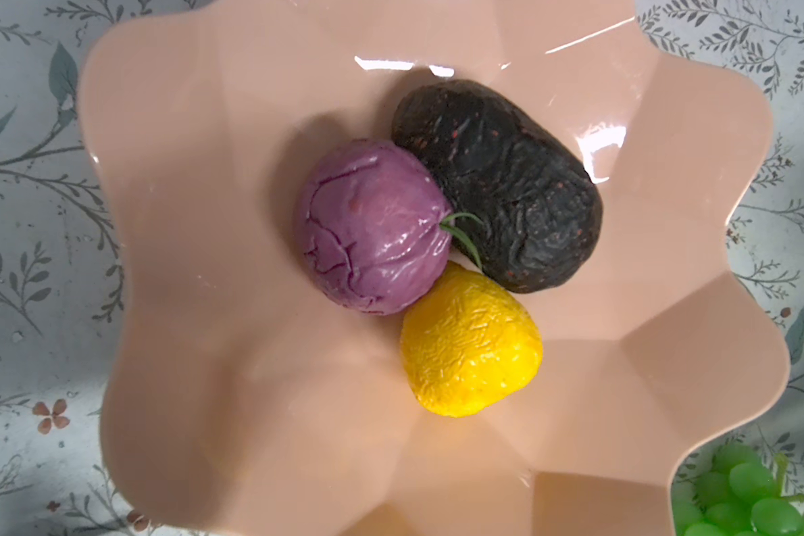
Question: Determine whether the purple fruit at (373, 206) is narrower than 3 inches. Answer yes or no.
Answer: Yes.

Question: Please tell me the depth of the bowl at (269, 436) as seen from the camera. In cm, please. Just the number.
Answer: 16.0

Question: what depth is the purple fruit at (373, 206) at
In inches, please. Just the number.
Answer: 5.7

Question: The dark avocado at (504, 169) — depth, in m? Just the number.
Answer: 0.158

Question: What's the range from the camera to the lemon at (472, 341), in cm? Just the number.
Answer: 15.8

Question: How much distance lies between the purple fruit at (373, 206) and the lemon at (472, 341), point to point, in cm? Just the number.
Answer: 5.5

